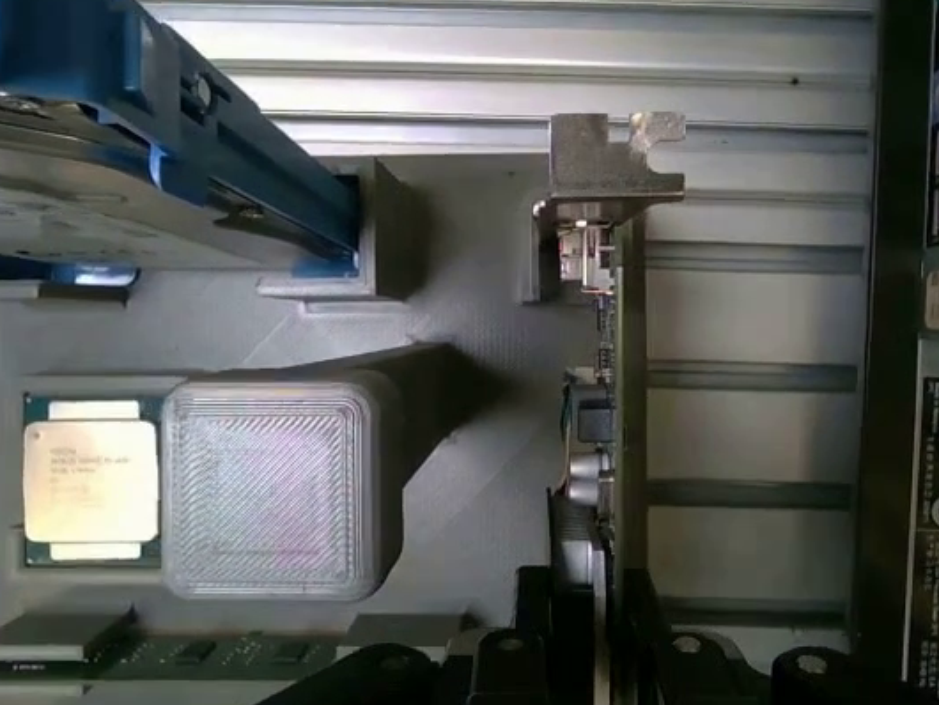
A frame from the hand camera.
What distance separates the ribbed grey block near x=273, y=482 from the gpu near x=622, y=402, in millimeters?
74 millimeters

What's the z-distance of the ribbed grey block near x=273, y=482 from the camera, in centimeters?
8.7 centimeters

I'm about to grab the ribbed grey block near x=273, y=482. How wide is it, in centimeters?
3.0 centimeters

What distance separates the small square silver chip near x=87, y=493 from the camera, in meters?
0.213 meters

